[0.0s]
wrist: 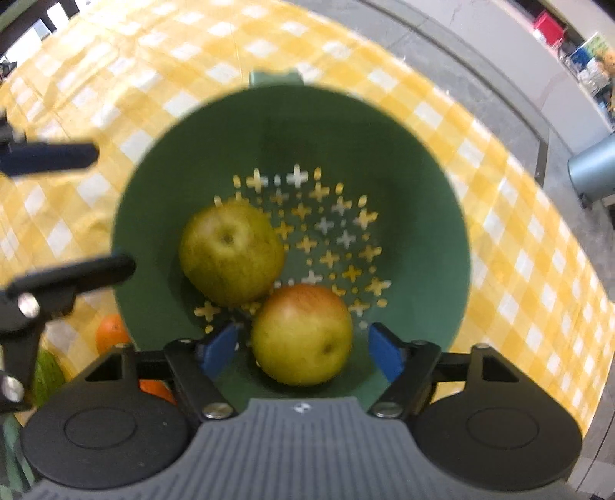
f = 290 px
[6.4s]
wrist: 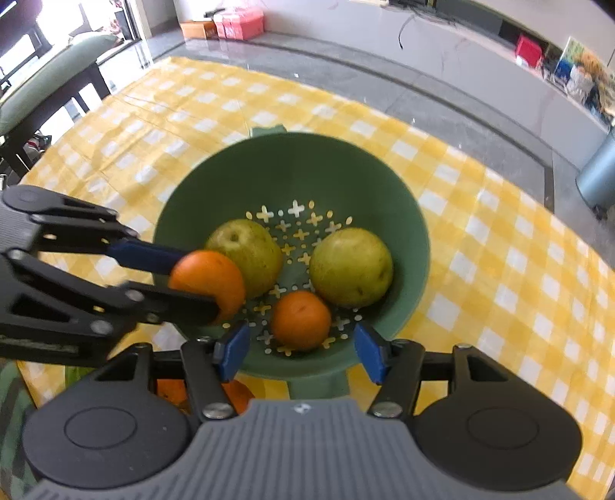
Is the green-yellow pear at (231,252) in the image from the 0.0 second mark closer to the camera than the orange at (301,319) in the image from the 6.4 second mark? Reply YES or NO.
YES
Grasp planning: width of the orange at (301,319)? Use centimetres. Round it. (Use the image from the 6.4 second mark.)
4 cm
